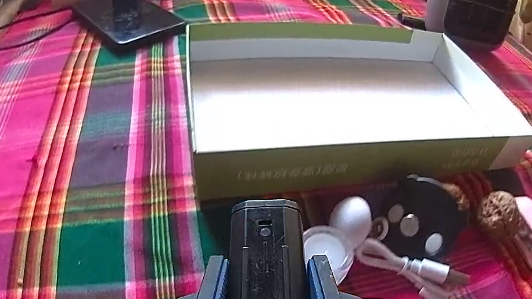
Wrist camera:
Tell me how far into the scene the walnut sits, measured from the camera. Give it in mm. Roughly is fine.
The range from the camera to the walnut is 173 mm.
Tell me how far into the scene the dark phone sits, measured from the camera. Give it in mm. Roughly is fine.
The range from the camera to the dark phone is 319 mm.
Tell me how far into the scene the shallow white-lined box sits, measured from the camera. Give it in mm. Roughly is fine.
The range from the camera to the shallow white-lined box is 183 mm.
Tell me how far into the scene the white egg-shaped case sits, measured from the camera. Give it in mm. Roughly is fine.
The range from the camera to the white egg-shaped case is 165 mm.
